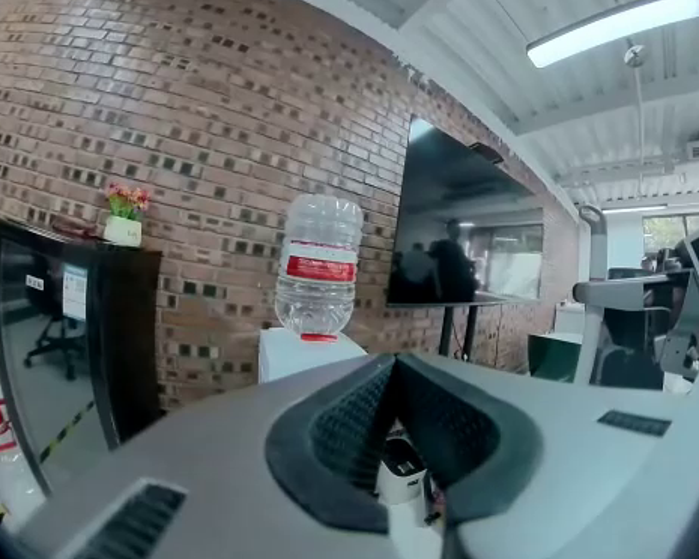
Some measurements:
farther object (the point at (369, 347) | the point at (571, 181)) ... point at (571, 181)
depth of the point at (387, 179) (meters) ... 1.17
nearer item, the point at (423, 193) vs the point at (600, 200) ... point at (423, 193)
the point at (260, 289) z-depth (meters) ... 0.99
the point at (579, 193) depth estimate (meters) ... 2.93
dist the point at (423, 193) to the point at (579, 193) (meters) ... 5.07
